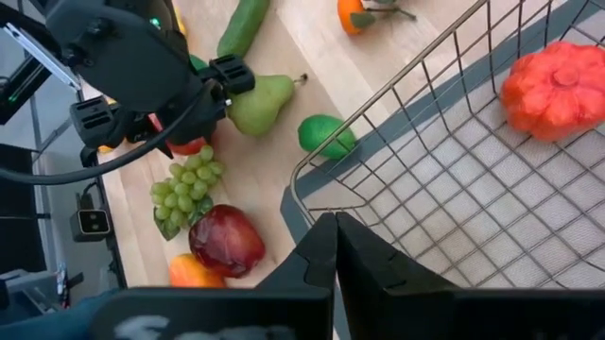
- Distance, the basket seen at x=479, y=197 to the red apple seen at x=225, y=242?
[a] 15.5 inches [b] 10.5 inches [c] 7.1 inches [d] 4.8 inches
- [b] 10.5 inches
- Does the red apple seen at x=225, y=242 fit in 6 inches of space side to side?
[a] No [b] Yes
- [b] Yes
